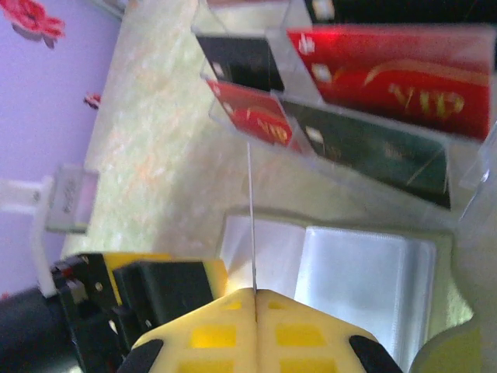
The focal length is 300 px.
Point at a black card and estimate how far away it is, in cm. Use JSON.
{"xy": [406, 161], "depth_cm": 13.4}
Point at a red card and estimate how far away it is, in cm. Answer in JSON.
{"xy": [254, 112], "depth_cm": 21.1}
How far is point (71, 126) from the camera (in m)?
0.647
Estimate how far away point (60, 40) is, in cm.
64.0
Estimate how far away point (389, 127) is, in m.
0.123
